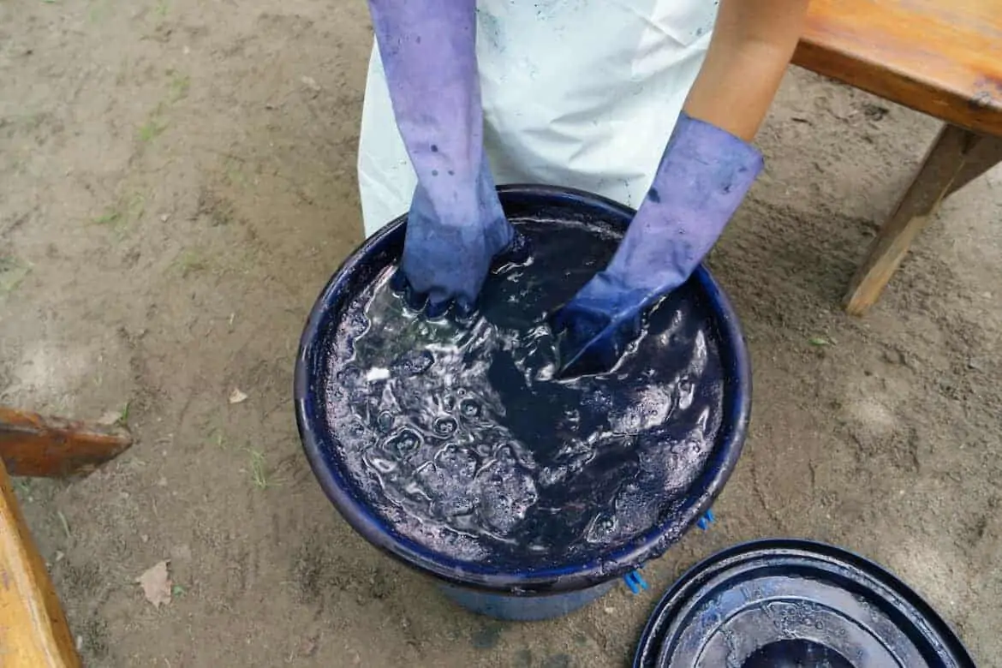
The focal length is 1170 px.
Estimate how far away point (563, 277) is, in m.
1.092
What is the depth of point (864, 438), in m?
1.339
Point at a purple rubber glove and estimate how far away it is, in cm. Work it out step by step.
Position in the image: (658, 242)
Opposite edges: (565, 374), (734, 136)
Apparent size = √((734 - 565)² + (374 - 136)²) = 292 px
Real size ≈ 25.1 cm
Distance from the camera = focal length × real size / apparent size = 1170 × 25.1 / 292 = 100.6 cm
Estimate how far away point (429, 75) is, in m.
1.027
